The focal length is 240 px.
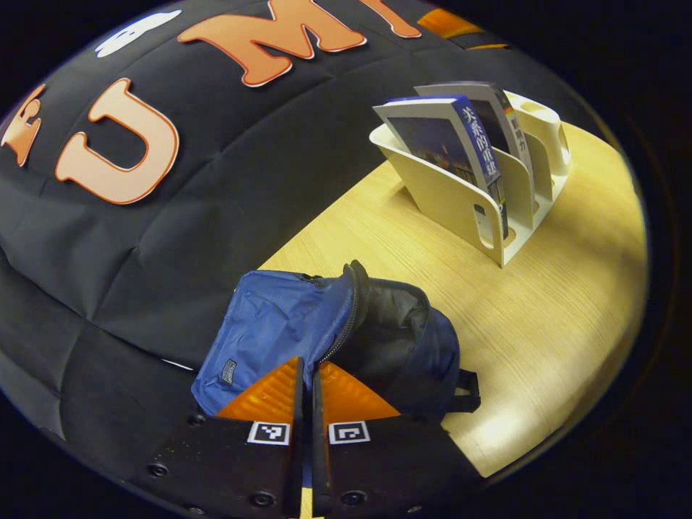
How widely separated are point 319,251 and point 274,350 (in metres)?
0.312

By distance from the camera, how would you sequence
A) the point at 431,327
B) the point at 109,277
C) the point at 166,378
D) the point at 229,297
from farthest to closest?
the point at 229,297 → the point at 166,378 → the point at 109,277 → the point at 431,327

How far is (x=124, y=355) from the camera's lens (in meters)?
0.356

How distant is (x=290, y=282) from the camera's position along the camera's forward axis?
366 mm

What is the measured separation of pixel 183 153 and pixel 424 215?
526mm

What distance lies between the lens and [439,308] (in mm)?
309

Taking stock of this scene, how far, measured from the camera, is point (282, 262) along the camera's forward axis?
614 millimetres

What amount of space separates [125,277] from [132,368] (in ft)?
0.982

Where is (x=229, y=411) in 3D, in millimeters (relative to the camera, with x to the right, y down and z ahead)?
(-45, 74, 68)

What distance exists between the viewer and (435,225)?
0.408 meters

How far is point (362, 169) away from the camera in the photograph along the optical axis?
2.007ft

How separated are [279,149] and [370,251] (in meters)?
0.333

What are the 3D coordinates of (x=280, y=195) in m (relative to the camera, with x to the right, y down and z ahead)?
(-0.160, -0.186, 0.548)

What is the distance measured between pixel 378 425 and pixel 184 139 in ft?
1.843

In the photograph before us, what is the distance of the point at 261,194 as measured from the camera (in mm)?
520

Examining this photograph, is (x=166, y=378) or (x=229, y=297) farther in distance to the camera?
(x=229, y=297)

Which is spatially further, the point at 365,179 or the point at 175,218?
the point at 365,179

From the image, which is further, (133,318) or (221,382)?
(133,318)

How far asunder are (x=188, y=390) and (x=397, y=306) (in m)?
0.621

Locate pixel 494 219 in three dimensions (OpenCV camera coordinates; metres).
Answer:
(0.168, -0.050, 0.214)

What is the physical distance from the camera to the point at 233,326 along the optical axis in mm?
358

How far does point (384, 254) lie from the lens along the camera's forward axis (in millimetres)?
438

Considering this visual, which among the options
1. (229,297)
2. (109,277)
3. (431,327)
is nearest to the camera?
(431,327)
